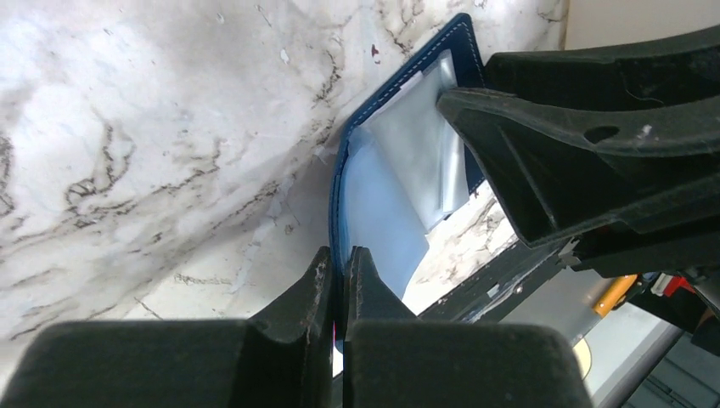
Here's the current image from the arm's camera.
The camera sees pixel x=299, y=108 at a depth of 14.1 centimeters.
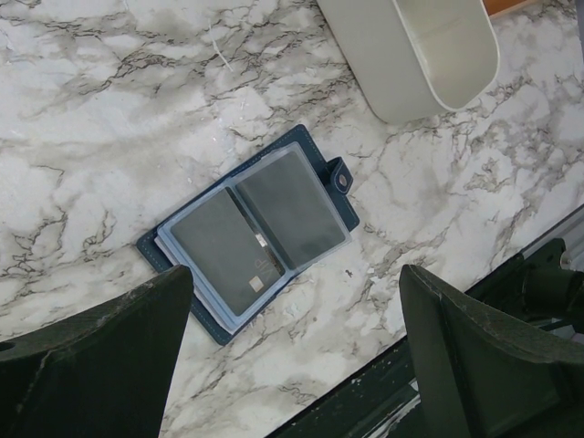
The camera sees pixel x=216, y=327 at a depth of 30.0 centimeters.
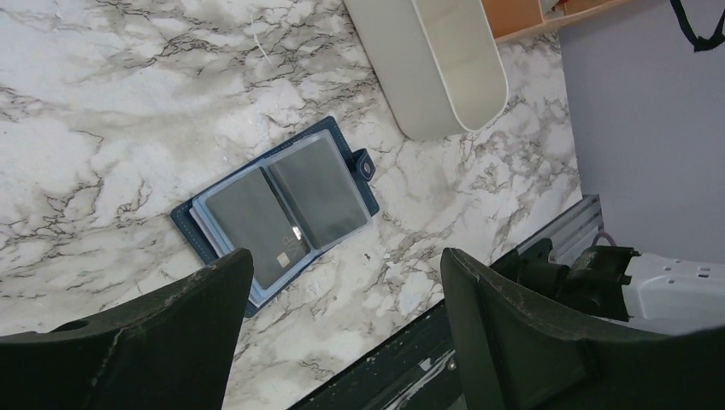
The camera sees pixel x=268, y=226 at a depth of 29.7 centimeters.
